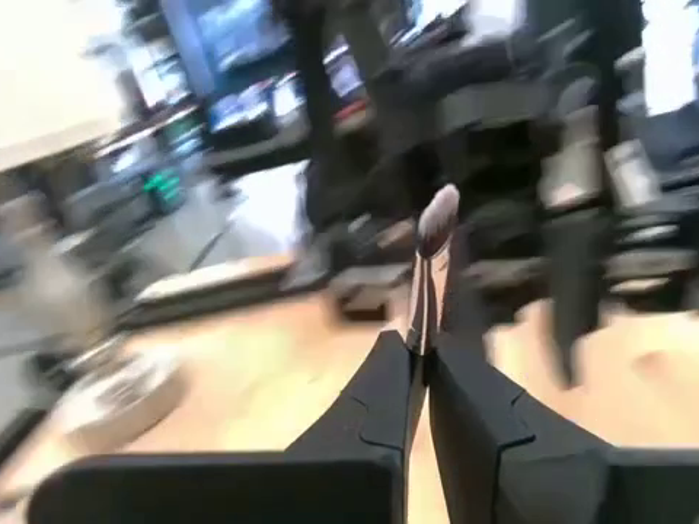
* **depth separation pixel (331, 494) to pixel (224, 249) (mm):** 3461
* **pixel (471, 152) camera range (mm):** 234
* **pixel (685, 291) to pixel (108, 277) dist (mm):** 2722
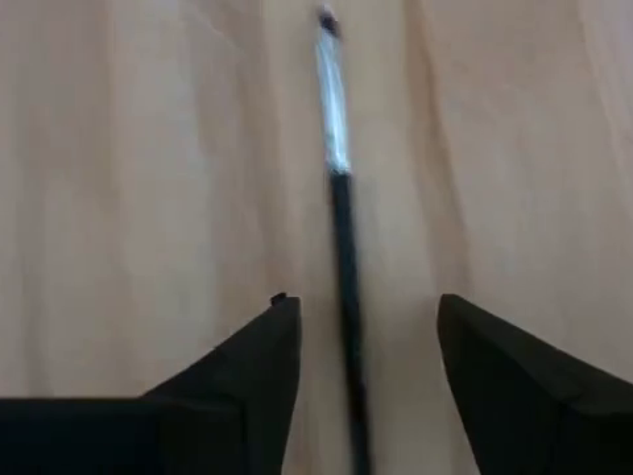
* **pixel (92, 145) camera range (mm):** 124
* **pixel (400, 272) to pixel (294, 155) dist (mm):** 43
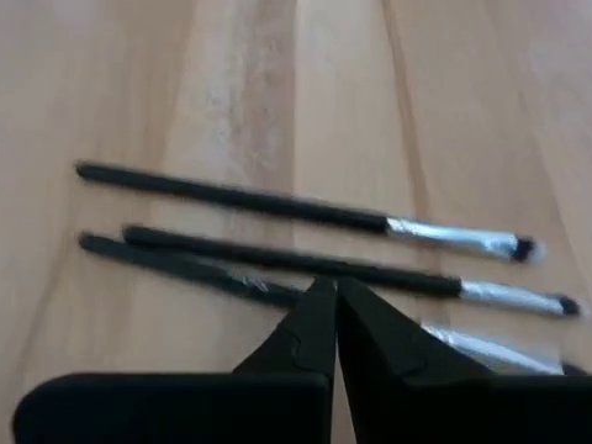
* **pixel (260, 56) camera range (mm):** 166
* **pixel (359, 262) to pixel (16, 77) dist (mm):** 147
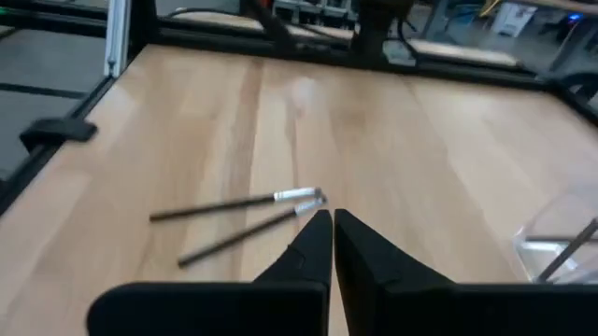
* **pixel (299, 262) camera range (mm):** 66
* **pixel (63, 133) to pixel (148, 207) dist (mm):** 130
